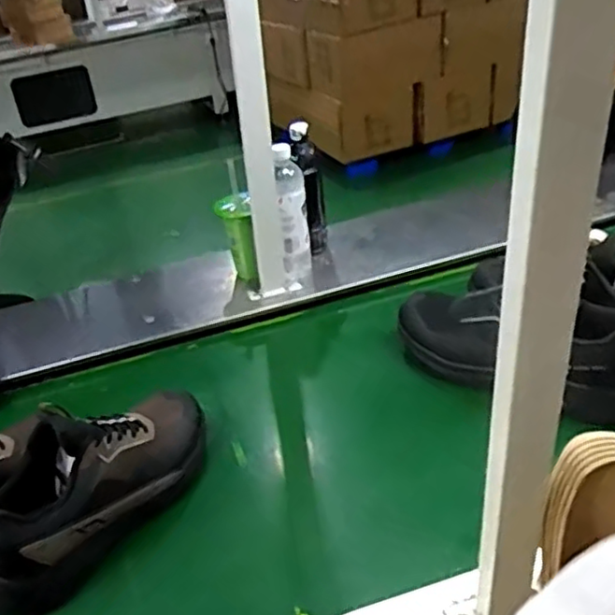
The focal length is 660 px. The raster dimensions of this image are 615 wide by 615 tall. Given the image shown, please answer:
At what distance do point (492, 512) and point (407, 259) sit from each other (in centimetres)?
68.8

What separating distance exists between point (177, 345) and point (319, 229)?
0.335 m

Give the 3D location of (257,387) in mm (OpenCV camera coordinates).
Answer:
(-73, 115, 922)

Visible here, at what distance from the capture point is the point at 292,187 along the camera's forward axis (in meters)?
1.050

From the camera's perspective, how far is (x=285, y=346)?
39.60 inches

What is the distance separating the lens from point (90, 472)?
654mm

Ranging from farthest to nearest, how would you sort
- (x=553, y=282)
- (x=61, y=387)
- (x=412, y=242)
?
(x=412, y=242) → (x=61, y=387) → (x=553, y=282)

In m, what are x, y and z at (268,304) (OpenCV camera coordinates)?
(-0.067, -0.003, 1.086)

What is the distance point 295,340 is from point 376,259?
9.33 inches

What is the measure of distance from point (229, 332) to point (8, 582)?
20.58 inches

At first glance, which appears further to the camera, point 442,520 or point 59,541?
point 442,520

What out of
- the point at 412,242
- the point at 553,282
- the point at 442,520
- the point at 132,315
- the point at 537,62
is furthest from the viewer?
the point at 132,315

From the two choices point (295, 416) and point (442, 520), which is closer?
point (442, 520)

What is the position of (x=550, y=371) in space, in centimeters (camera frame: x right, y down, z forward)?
(15.4, 4.3, 43.5)

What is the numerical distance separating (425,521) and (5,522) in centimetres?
47.1

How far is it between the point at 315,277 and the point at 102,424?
524 mm

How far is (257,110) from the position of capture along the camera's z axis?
94.8cm

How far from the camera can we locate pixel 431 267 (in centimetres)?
105.8

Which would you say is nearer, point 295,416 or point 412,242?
point 295,416

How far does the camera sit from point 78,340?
1253mm

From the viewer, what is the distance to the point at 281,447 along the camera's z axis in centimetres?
83.7

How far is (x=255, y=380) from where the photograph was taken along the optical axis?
93.4 centimetres

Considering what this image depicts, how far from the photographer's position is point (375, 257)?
116.4 centimetres
